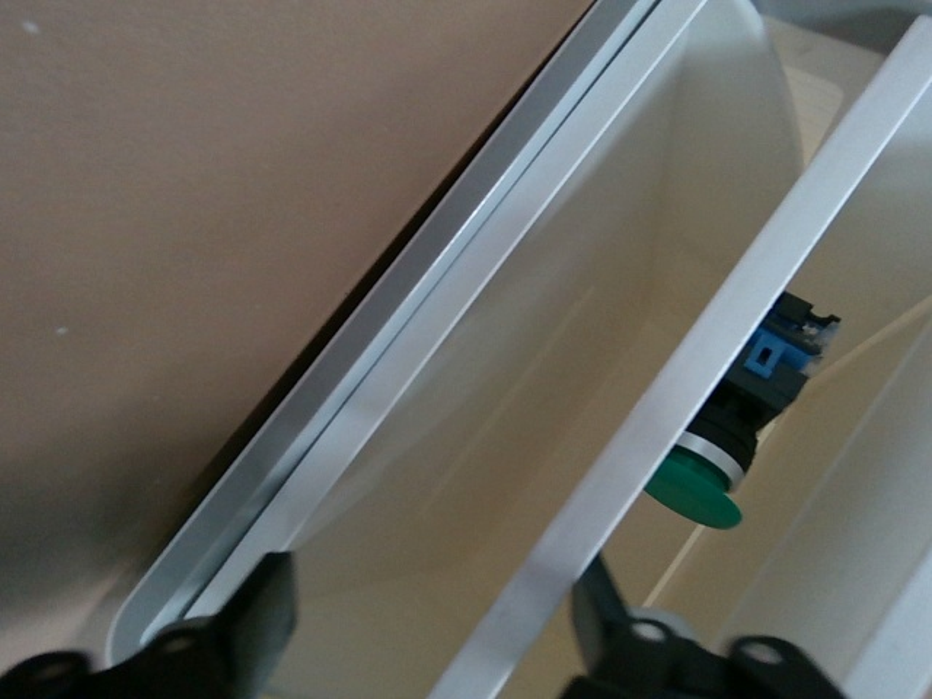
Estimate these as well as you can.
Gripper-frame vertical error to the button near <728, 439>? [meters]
It's 0.030 meters up.
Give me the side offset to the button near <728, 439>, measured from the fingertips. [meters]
From here, 0.102 meters right.
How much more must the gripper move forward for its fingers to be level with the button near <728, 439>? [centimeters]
About 3.8 centimeters, forward only.
